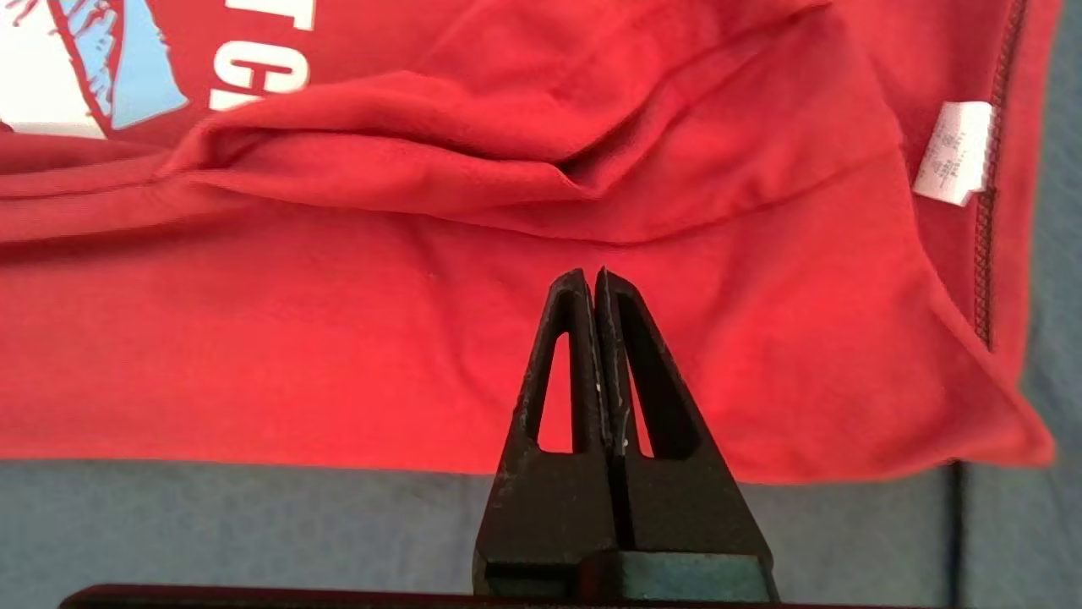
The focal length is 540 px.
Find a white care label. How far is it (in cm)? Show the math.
Pixel: (950, 153)
Opposite edges: (944, 201), (974, 101)
Apparent size = √((974 - 944)² + (201 - 101)²) = 104 px
Real size ≈ 2.9 cm
Depth = focal length × real size / apparent size = 540 × 2.9 / 104 = 15.1 cm
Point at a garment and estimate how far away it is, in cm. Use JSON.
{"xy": [423, 354], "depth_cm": 15.3}
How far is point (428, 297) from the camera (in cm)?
15.3
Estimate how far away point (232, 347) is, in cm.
14.7
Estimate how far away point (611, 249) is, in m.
0.154
